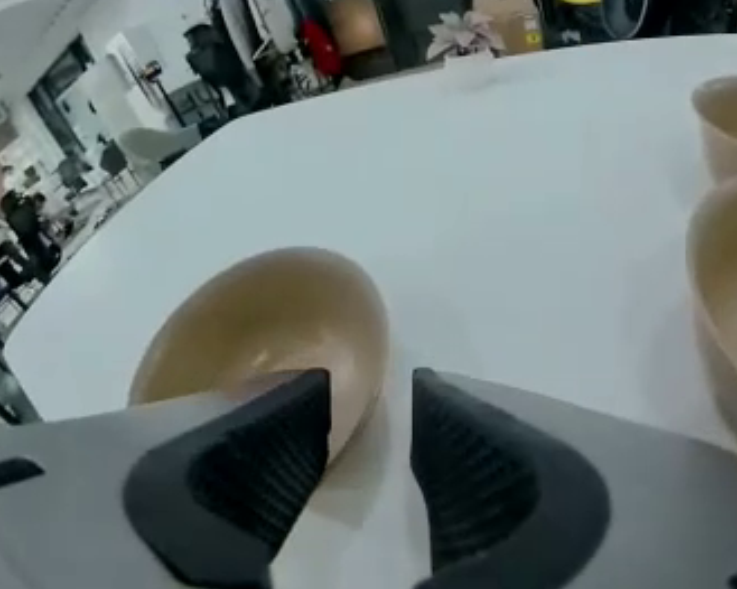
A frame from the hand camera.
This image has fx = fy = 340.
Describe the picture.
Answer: A gripper with black ridged fingertips reaches over a white table towards a tan bowl, with more tan dishes at the right and a cluttered room behind.
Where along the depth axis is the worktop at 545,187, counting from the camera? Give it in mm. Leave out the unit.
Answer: 230
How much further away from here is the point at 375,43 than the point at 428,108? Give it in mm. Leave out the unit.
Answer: 2624
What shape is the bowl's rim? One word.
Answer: Round
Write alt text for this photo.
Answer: A gripper's view of tan bowls on a white table in a busy room.
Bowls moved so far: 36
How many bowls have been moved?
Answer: 36 bowls
